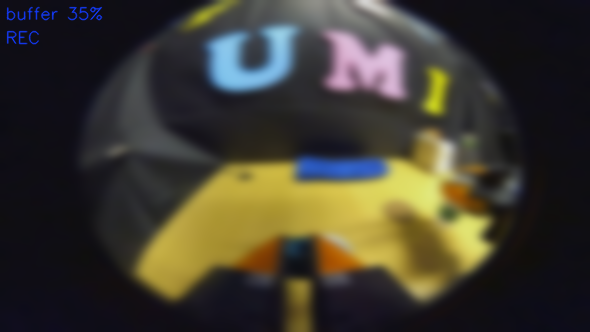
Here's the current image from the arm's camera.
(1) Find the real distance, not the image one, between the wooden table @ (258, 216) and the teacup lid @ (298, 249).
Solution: 0.226m
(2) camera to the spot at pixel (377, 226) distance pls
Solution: 0.258m
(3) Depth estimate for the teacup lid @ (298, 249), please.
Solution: 0.118m
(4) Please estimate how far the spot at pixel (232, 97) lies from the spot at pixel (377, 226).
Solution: 0.615m
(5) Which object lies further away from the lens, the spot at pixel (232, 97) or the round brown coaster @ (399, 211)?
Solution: The spot at pixel (232, 97)
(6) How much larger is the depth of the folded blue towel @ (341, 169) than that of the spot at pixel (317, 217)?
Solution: 0.201m
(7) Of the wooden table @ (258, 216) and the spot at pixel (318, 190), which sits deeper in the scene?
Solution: The spot at pixel (318, 190)
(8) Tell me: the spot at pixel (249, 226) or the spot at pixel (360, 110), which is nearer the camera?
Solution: The spot at pixel (249, 226)
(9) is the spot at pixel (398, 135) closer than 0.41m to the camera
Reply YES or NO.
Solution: NO
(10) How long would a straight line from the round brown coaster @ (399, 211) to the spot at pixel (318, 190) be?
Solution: 0.248m
